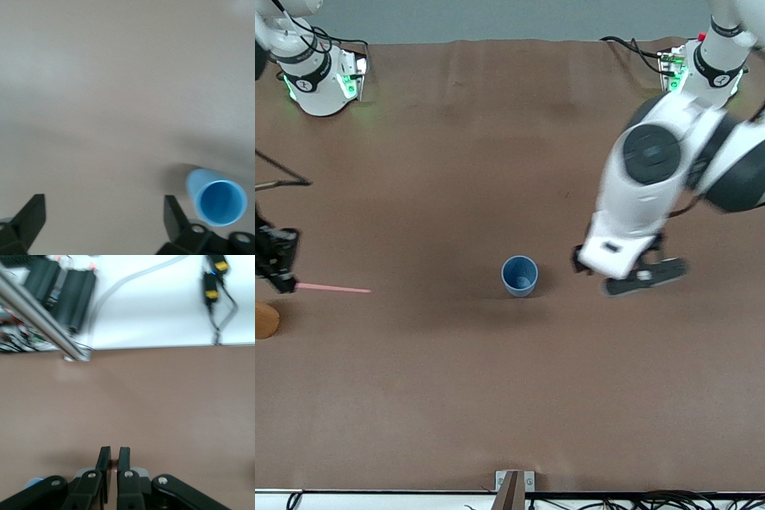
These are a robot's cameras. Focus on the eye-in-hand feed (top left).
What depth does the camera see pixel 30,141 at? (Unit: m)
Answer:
That's 0.436 meters.
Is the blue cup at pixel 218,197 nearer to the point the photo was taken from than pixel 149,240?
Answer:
yes
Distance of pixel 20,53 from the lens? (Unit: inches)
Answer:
Looks like 16.4 inches.
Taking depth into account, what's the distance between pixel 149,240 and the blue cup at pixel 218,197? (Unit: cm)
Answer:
I get 18.1 centimeters.
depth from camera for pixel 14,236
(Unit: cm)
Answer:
9.6 centimeters or so.
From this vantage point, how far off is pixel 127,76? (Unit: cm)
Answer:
Looks like 41.7 centimeters.
